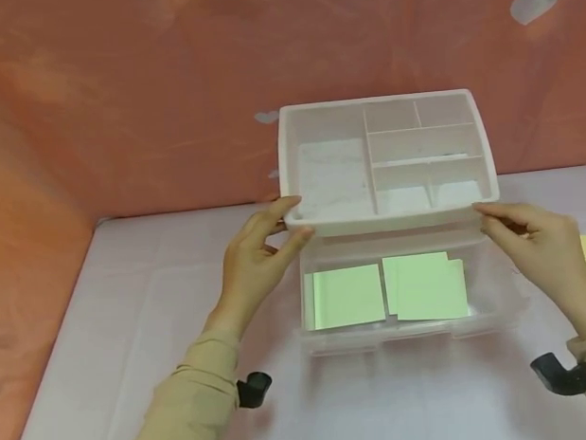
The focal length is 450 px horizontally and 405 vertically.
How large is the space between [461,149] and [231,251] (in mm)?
301

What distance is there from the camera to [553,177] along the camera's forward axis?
715 mm

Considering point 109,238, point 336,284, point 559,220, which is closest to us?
point 559,220

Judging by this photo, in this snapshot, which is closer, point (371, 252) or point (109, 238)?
point (371, 252)

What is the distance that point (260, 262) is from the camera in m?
0.476

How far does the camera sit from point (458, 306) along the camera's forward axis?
1.536 ft

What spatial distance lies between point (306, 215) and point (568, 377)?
324 millimetres

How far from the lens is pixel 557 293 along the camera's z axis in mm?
355

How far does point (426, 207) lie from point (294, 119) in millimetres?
198

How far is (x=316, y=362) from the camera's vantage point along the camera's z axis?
1.989 feet

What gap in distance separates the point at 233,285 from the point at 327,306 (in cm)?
10.5

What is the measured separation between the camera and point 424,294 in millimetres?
484

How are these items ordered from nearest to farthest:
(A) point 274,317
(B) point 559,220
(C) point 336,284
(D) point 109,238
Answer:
(B) point 559,220 → (C) point 336,284 → (A) point 274,317 → (D) point 109,238

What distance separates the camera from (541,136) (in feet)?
2.101

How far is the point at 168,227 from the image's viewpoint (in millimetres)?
837

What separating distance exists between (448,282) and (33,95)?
0.498 m

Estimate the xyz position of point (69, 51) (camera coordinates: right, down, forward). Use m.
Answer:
(-0.215, -0.186, 0.498)

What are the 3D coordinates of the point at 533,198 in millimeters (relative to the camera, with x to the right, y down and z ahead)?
(401, -39, 692)

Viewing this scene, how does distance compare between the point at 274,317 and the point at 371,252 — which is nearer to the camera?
the point at 371,252

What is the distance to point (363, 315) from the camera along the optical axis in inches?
19.25

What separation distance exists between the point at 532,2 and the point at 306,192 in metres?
0.356

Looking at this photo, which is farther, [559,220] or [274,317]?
[274,317]

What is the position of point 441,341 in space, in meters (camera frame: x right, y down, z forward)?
(0.202, 0.186, 0.595)
